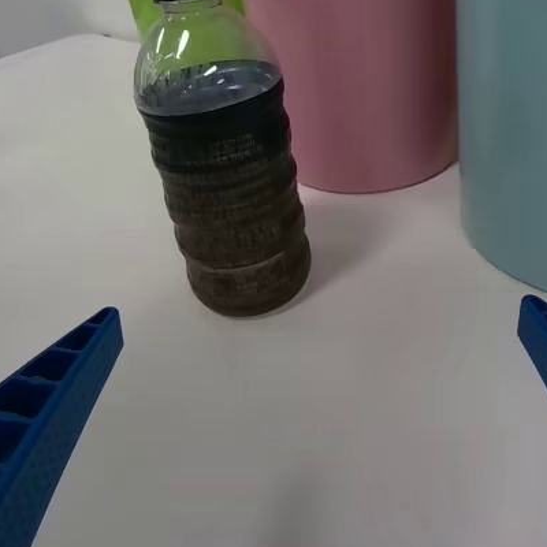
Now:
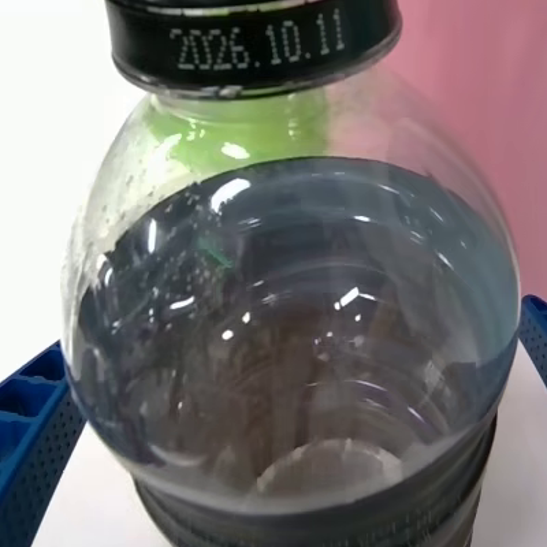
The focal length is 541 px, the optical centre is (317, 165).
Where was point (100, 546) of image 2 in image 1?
[132, 286]
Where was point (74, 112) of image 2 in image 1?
[107, 116]
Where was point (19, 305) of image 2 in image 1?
[80, 207]
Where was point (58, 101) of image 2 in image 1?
[95, 110]
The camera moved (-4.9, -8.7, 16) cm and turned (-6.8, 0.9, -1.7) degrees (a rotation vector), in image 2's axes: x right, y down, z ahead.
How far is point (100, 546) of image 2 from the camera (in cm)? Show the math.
Same point in image 1: (132, 286)
Lens distortion: too large to triangulate
Estimated depth ~ 16.3 cm
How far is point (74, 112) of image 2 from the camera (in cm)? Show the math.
Same point in image 1: (107, 116)
Lens distortion: small
Without the rotation = (107, 116) rotated by (6.8, -0.9, 1.7) degrees = (96, 43)
Disparity in y = 43 - 112 = -69 px
Pixels from centre = 43 - 165 = -122 px
Depth = (focal length * move down - pixels from centre * move ahead) / disparity = (541 * (-8.7) - (-122) * 16) / (-69) = (-4706.7 - (-1952)) / (-69) = -2754.7 / (-69) = 39.9 cm
